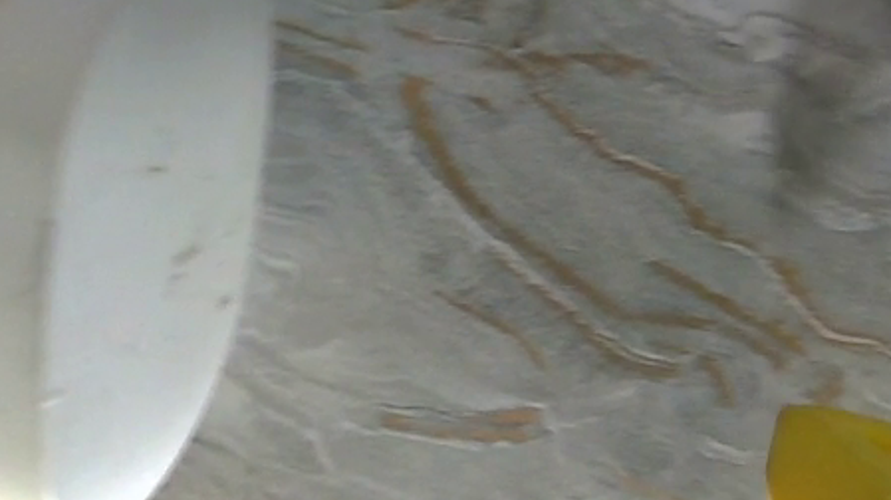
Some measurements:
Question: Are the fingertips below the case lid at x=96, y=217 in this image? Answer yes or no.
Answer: Yes

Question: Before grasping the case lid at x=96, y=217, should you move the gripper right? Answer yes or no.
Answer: No

